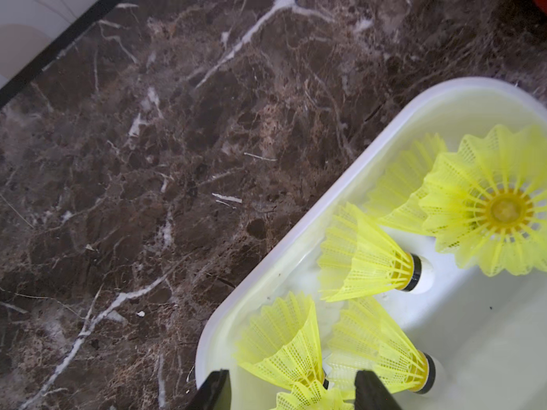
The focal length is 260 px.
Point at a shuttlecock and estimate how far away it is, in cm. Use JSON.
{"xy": [512, 204], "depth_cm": 13.8}
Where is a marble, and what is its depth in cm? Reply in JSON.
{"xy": [100, 215], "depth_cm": 22.9}
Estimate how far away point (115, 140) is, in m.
0.229
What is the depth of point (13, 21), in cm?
23.3
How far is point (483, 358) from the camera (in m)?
0.187
